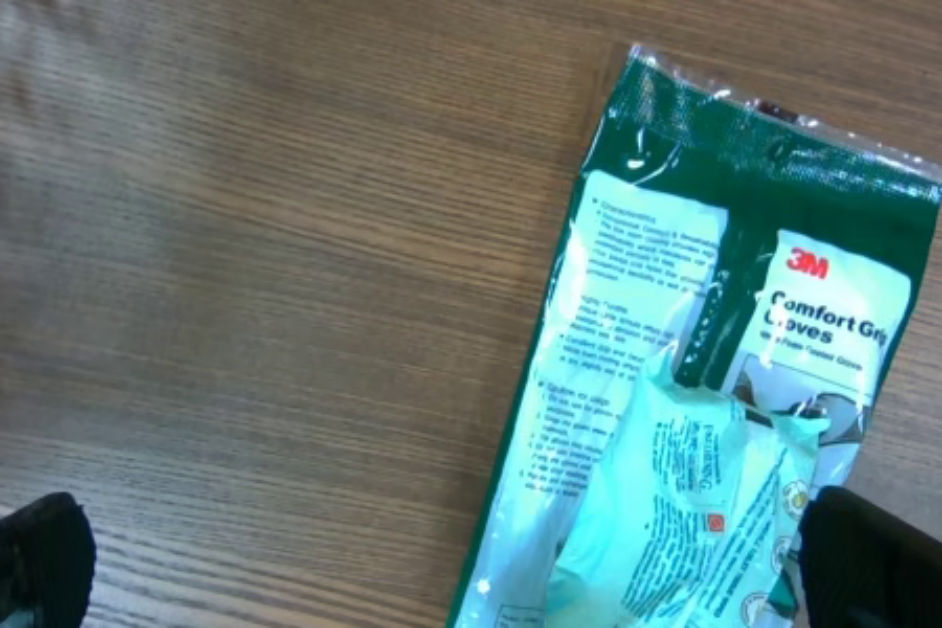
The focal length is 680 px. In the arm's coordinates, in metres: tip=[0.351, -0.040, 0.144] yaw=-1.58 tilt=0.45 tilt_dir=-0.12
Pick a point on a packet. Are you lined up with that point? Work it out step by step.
Packet: pixel (750, 229)
Going straight down, the gripper lands at: (421, 380)
Gap right in the picture ~ 0.116 m
Gap up in the picture ~ 0.056 m
Picture right, in the arm's axes = (cos(yaw), sin(yaw)) = (cos(-1.58), sin(-1.58)) = (-0.009, -1.000)
Picture up, in the arm's axes = (-sin(yaw), cos(yaw)) = (1.000, -0.009)
Move = gap right * picture right + gap up * picture up = 0.116 * (-0.009, -1.000) + 0.056 * (1.000, -0.009) = (0.055, -0.117) m
Goal = tip + move = (0.351, -0.040) + (0.055, -0.117) = (0.406, -0.157) m
Length of the move = sqrt(0.055**2 + (-0.117)**2) = 0.129 m
Lined up (within 0.02 m)? 0.129 >= 0.02, so no
